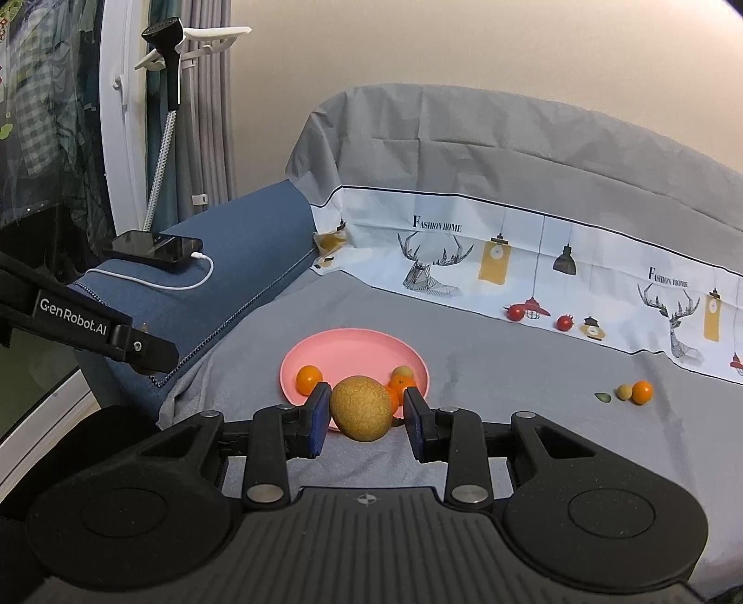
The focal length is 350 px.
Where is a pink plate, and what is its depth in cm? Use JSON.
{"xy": [349, 351], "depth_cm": 52.7}
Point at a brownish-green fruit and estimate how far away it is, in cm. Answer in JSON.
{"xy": [360, 401], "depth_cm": 12.6}
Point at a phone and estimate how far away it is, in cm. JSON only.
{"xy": [161, 250], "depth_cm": 42.6}
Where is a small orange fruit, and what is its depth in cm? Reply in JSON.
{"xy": [643, 389], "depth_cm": 41.9}
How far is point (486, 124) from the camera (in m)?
0.676
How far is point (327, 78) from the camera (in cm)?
87.7
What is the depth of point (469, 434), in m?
0.082
